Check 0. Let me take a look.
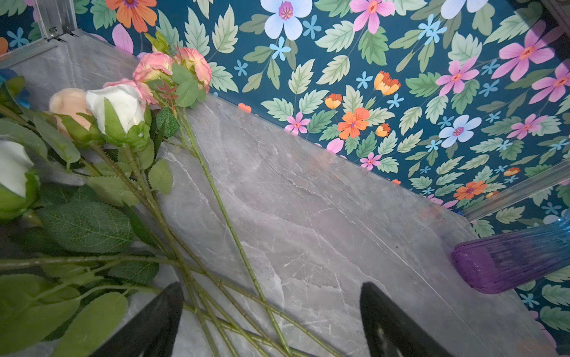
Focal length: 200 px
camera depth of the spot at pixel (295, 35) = 37 centimeters
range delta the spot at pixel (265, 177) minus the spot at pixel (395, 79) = -7 centimeters
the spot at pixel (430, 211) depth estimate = 59 centimeters
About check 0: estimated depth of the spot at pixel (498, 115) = 47 centimeters
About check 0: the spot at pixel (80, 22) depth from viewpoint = 37 centimeters
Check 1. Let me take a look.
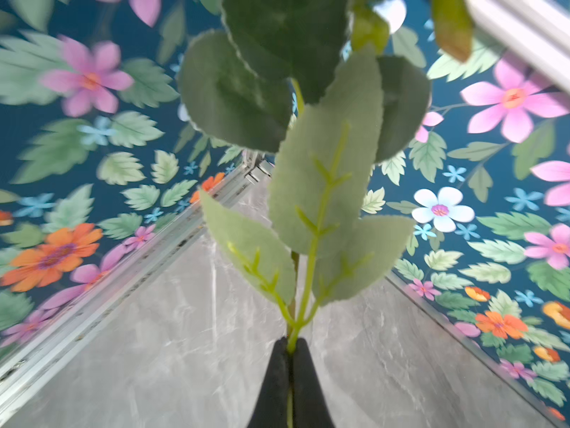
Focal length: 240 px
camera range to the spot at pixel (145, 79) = 28 centimeters
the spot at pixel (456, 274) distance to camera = 44 centimeters
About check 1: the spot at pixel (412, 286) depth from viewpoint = 52 centimeters
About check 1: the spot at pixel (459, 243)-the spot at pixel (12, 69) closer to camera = the spot at pixel (12, 69)
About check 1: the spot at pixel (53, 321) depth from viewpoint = 35 centimeters
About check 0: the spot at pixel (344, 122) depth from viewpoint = 49 centimeters
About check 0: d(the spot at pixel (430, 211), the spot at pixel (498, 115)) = 27 centimeters
